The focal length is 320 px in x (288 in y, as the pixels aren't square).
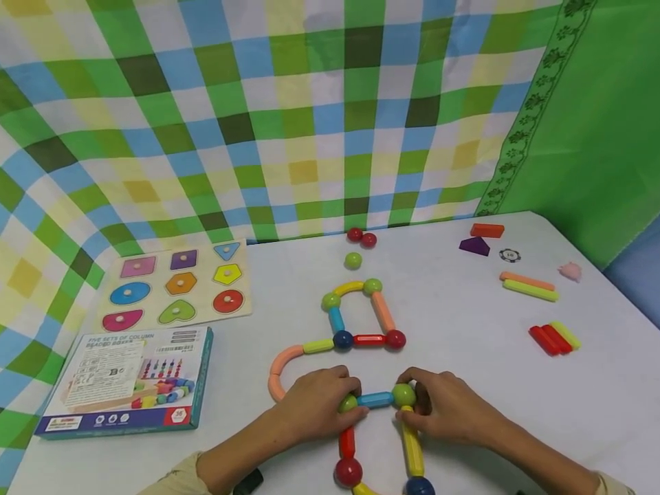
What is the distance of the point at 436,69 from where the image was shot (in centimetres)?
48.7

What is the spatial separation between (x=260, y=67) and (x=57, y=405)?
0.63m

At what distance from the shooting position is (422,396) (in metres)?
0.47

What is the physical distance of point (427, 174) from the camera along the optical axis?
0.65 metres

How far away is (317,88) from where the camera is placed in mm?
489

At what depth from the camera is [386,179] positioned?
645 mm

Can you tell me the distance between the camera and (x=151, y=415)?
0.45m

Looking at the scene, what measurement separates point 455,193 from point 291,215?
1.175 feet

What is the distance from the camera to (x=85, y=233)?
0.62 metres

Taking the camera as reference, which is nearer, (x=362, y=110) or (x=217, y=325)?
(x=362, y=110)

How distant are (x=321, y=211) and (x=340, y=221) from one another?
52mm

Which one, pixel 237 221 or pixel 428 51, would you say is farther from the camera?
pixel 237 221

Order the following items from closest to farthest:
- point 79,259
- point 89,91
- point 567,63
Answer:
point 89,91 → point 567,63 → point 79,259

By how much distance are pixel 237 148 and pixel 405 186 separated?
33.9 cm

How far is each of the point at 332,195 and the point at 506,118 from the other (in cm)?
34.1

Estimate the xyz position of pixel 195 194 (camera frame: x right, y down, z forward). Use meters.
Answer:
(-0.263, -0.116, 0.616)

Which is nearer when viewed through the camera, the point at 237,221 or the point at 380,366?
the point at 380,366

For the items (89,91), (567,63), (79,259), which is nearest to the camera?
(89,91)

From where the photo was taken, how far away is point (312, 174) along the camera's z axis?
0.62 metres

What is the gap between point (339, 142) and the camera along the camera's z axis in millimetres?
570

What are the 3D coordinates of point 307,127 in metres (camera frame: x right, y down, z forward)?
(-0.039, -0.224, 0.541)

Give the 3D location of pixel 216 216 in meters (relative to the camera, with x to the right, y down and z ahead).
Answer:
(-0.241, -0.073, 0.673)

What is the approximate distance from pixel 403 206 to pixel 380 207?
0.05 metres
